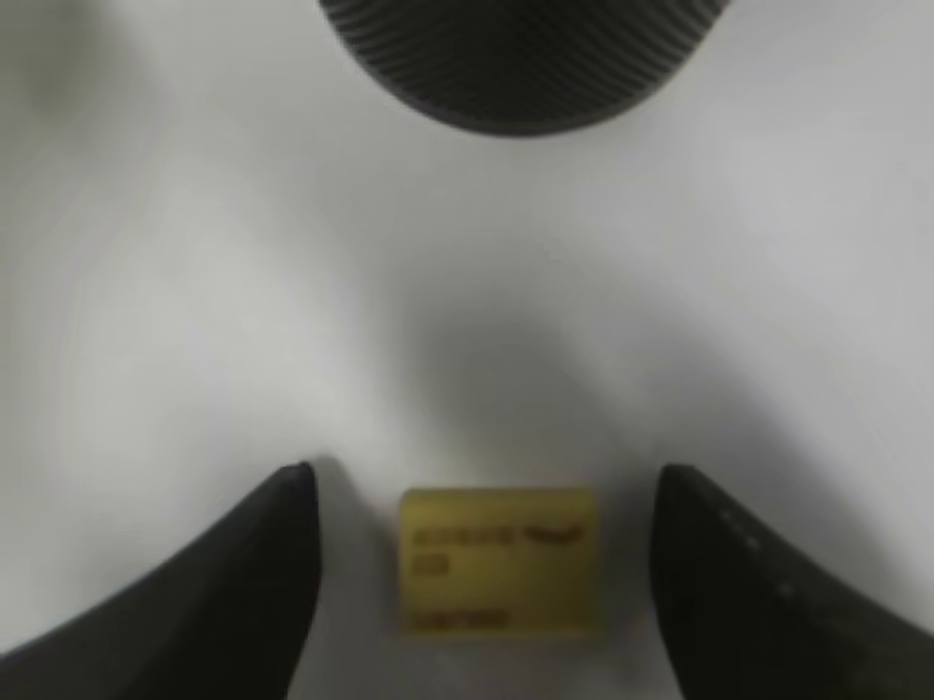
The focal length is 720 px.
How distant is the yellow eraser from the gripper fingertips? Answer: 9 millimetres.
